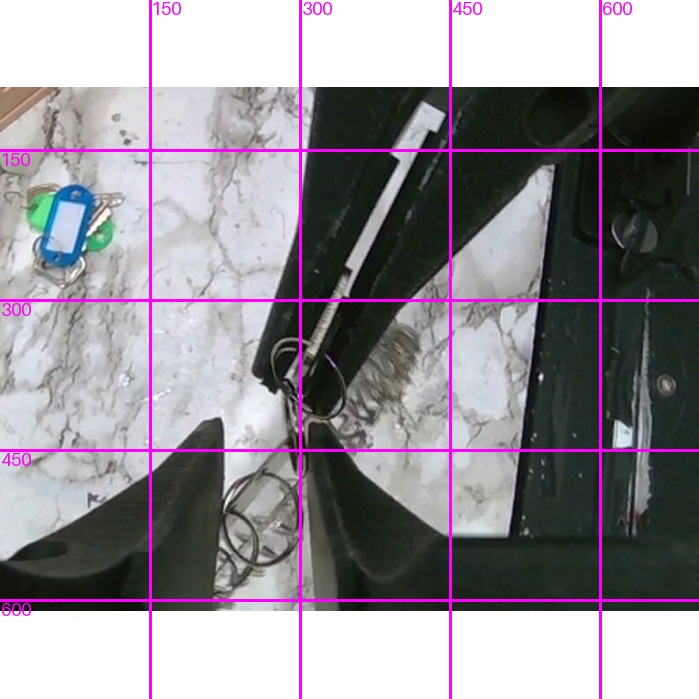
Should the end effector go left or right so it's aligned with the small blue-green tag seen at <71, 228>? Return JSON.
{"estimate": "left"}
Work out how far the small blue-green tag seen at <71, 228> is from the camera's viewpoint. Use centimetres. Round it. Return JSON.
{"estimate_cm": 33}
